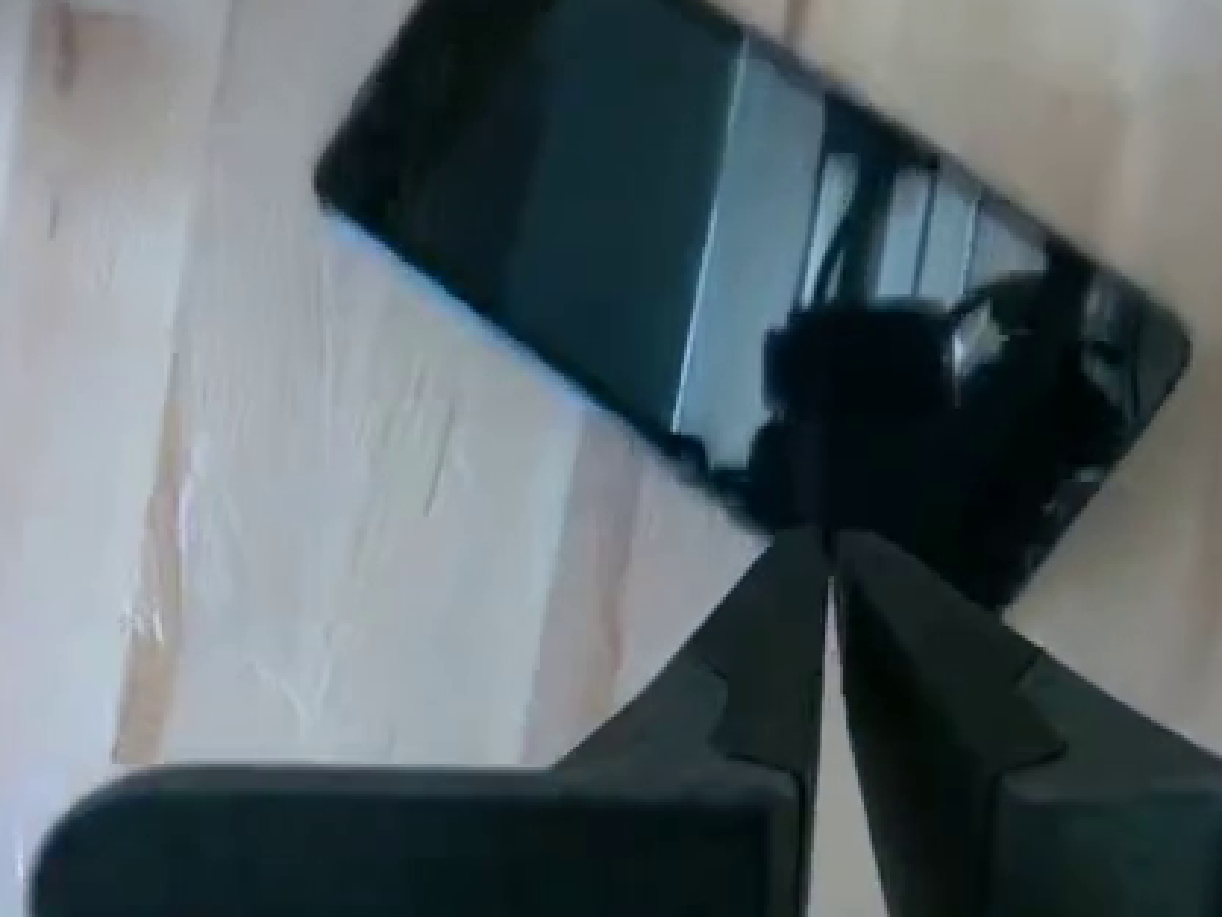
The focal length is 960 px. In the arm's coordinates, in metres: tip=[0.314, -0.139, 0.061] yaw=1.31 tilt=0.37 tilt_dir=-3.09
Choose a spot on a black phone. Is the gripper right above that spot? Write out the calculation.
Black phone: pixel (729, 257)
Spot straight below the gripper: (834, 512)
Error right in the picture ≈ -0.019 m
Error up in the picture ≈ 0.047 m
Picture right, in the arm's axes = (cos(yaw), sin(yaw)) = (cos(1.31), sin(1.31)) = (0.258, 0.966)
Picture up, in the arm's axes = (-sin(yaw), cos(yaw)) = (-0.966, 0.258)
Move = error right × picture right + error up × picture up = -0.019 × (0.258, 0.966) + 0.047 × (-0.966, 0.258) = (-0.050, -0.006) m
Target = tip + move = (0.314, -0.139) + (-0.050, -0.006) = (0.264, -0.145) m
Distance to move = √((-0.050)² + (-0.006)²) = 0.050 m
Lined up (within 0.02 m)? 0.050 ≥ 0.02, so no
